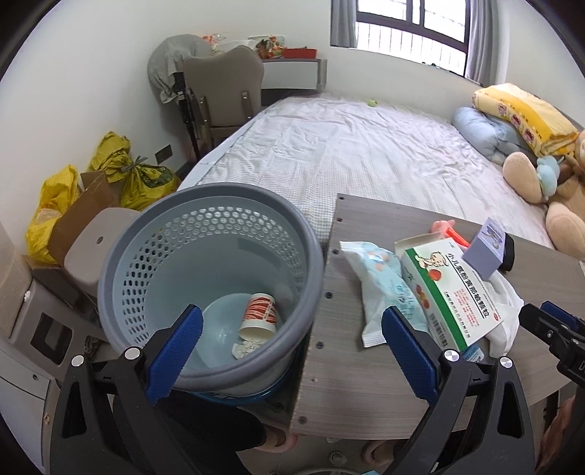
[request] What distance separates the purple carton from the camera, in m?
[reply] From where the picture was taken, the purple carton is about 0.18 metres away.
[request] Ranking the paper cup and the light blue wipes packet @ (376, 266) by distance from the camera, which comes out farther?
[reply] Comparing the paper cup with the light blue wipes packet @ (376, 266), the object at greater depth is the paper cup.
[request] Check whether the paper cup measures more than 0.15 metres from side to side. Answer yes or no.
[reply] no
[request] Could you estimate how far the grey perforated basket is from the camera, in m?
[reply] The depth of the grey perforated basket is 0.36 metres.
